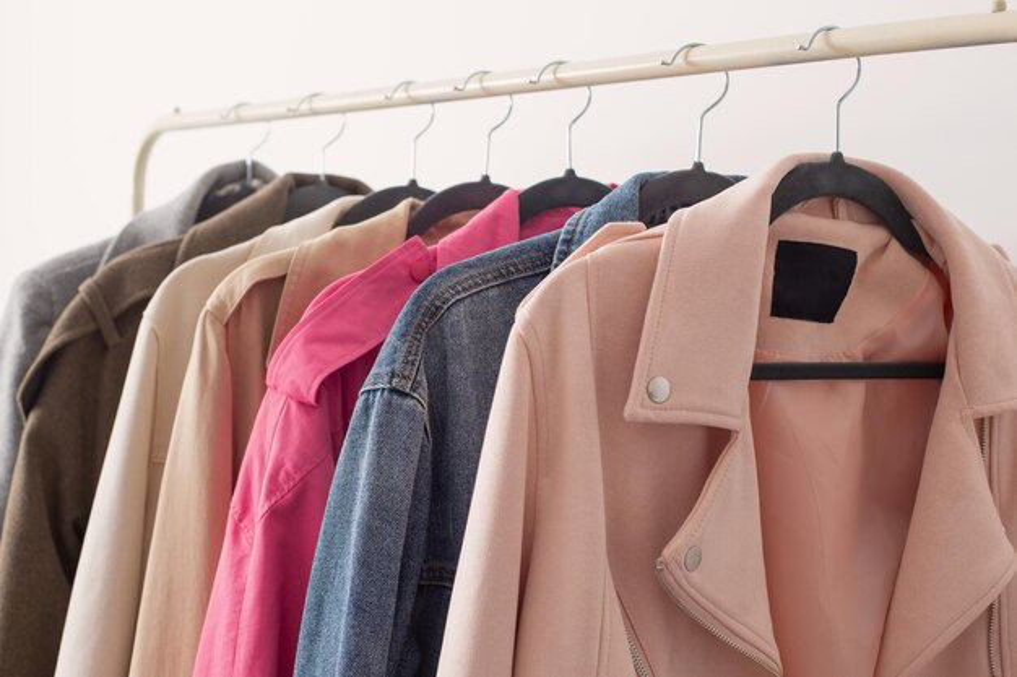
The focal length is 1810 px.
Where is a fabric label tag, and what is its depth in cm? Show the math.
Location: (811, 280)
Edge pixels: (770, 314), (848, 249)
Apparent size = sqrt((848 - 770)^2 + (314 - 249)^2) = 102 px
Physical size ≈ 6.7 cm
Depth = focal length * physical size / apparent size = 1810 * 6.7 / 102 = 118.9 cm
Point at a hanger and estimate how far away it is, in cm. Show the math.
Location: (882, 208)
Edge pixels: (834, 26), (853, 377)
Apparent size = sqrt((853 - 834)^2 + (377 - 26)^2) = 352 px
Physical size ≈ 22.9 cm
Depth = focal length * physical size / apparent size = 1810 * 22.9 / 352 = 117.8 cm
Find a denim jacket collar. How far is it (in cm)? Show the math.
Location: (601, 216)
Edge pixels: (551, 263), (663, 172)
Apparent size = sqrt((663 - 551)^2 + (263 - 172)^2) = 144 px
Physical size ≈ 9.8 cm
Depth = focal length * physical size / apparent size = 1810 * 9.8 / 144 = 123.2 cm
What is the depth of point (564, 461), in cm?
109.7
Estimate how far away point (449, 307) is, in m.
1.210
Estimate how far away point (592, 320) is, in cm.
113.1
